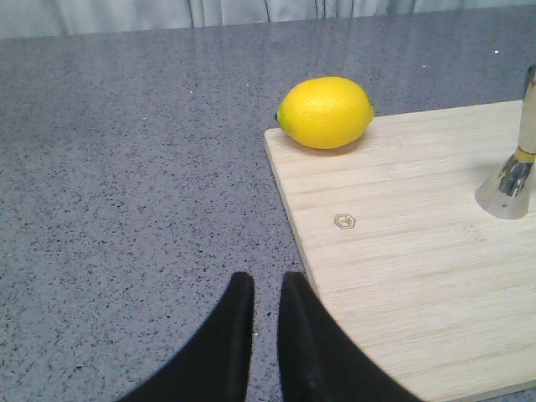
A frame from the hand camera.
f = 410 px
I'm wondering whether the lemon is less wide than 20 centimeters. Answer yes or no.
yes
